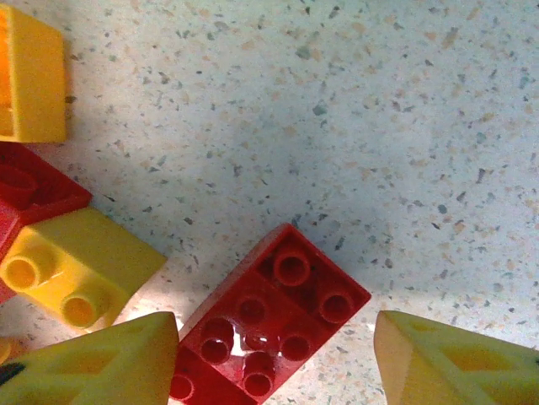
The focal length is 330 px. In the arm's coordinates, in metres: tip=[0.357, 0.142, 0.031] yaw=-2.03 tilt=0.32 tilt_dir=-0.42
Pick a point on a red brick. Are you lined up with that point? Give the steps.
Red brick: pixel (271, 325)
Going straight down, the gripper lands at: (275, 328)
Error right in the image ≈ -0.001 m
Error up in the image ≈ 0.003 m
Image right, in the arm's axes = (cos(yaw), sin(yaw)) = (cos(-2.03), sin(-2.03)) = (-0.443, -0.896)
Image up, in the arm's axes = (-sin(yaw), cos(yaw)) = (0.896, -0.443)
Move = error right × image right + error up × image up = -0.001 × (-0.443, -0.896) + 0.003 × (0.896, -0.443) = (0.003, 0.000) m
New position = tip + move = (0.357, 0.142) + (0.003, 0.000) = (0.360, 0.142) m
Distance to move = √(0.003² + 0.000²) = 0.003 m
Lined up (within 0.02 m)? 0.003 < 0.02, so yes
